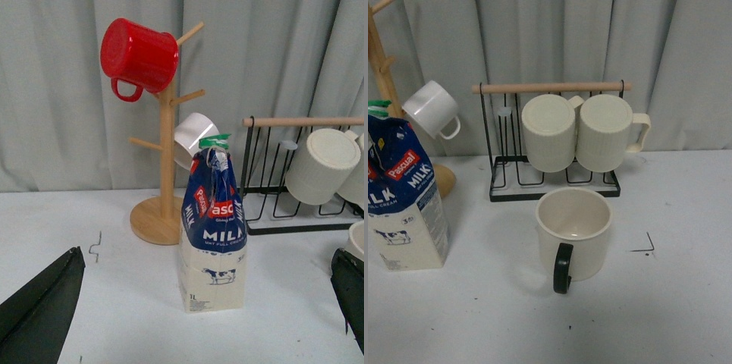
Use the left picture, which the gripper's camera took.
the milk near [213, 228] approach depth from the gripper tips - 0.162m
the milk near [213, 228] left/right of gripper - right
